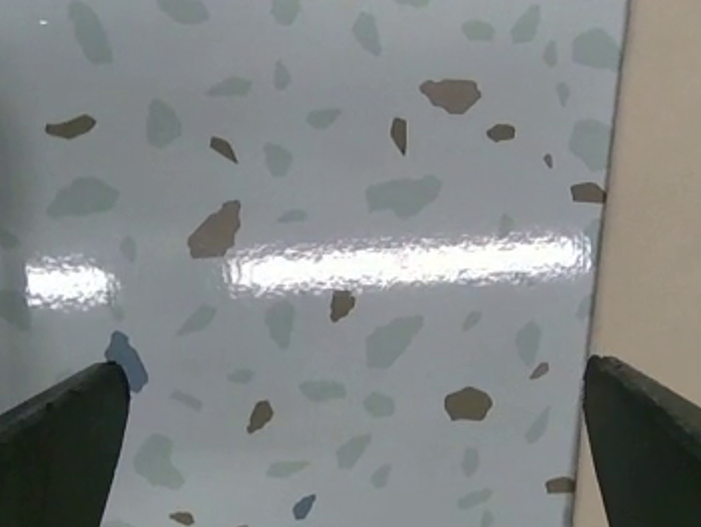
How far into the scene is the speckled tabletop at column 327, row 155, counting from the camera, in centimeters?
Around 25.4 cm.
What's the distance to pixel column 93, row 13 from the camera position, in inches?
I'd say 9.0 in.
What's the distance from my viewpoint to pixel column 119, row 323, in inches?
Pixel column 119, row 323 sits about 10.0 in away.
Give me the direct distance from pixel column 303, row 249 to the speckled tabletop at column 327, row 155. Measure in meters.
Estimated: 0.032 m.
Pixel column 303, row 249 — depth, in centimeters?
I'd estimate 26.1 cm.
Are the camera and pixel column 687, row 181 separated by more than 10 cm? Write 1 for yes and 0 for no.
1
